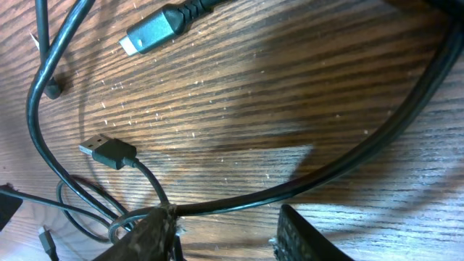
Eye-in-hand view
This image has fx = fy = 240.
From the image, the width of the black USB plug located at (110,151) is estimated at 1.6 cm.
